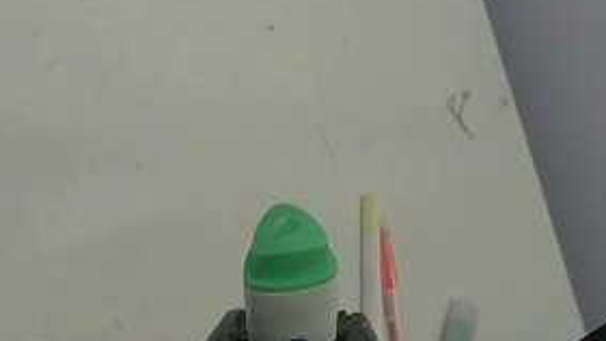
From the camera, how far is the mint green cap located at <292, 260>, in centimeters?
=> 12.0 cm
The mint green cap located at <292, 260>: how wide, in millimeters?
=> 11 mm
